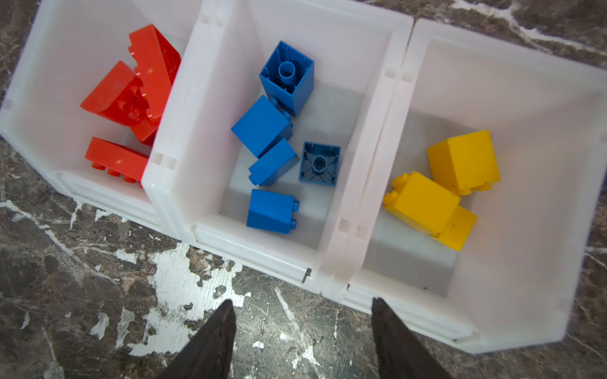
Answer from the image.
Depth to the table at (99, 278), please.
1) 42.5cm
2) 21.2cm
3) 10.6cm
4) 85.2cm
2
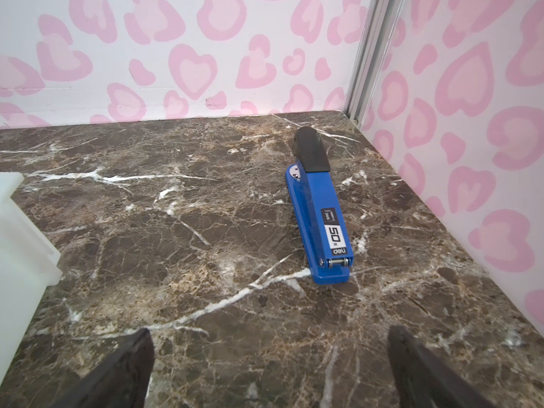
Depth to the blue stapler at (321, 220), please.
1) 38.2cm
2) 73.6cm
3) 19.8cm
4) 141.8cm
3
